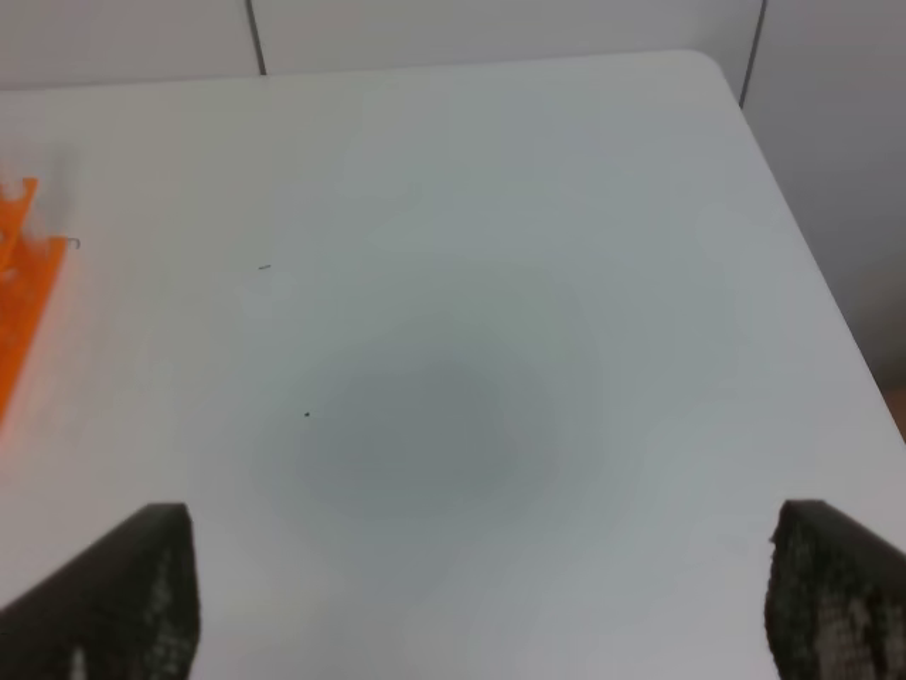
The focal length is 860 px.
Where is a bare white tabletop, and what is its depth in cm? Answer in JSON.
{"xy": [423, 354], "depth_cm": 48.6}
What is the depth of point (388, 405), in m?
0.462
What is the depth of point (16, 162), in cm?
61.4
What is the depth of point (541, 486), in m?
0.424
